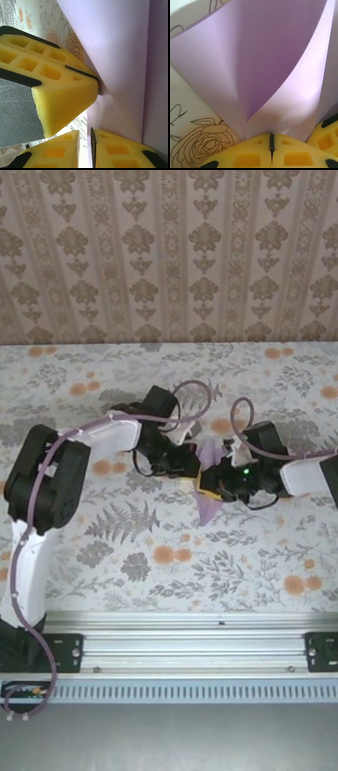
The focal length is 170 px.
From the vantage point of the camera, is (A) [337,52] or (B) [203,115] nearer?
(B) [203,115]

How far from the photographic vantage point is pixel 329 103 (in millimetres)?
118

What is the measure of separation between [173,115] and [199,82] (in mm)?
16

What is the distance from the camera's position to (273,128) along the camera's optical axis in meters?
0.093

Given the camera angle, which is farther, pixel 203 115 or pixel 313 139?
pixel 313 139

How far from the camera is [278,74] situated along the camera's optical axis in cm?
8.2

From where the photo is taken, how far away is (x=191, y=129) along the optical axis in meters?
0.071

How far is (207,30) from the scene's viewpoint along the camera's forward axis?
63 millimetres

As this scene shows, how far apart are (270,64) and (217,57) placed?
0.025m

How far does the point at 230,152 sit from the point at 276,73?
0.133ft

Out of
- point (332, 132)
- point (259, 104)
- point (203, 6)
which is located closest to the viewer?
point (203, 6)

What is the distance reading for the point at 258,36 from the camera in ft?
0.242

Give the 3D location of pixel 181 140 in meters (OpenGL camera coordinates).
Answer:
(-0.028, -0.022, -0.070)

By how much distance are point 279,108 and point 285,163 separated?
0.028 metres

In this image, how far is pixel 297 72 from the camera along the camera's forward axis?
0.086m

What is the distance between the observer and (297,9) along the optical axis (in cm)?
7.6

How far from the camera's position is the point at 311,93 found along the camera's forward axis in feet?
0.319

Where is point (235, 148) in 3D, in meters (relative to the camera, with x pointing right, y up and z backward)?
(-0.008, -0.028, -0.075)

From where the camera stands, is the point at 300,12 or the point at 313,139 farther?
the point at 313,139

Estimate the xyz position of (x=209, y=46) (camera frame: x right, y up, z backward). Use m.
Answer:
(-0.017, 0.014, -0.064)

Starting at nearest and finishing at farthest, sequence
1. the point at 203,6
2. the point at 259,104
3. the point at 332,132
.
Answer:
the point at 203,6
the point at 259,104
the point at 332,132

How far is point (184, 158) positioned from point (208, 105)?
0.024 meters

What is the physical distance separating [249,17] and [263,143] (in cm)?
5.6
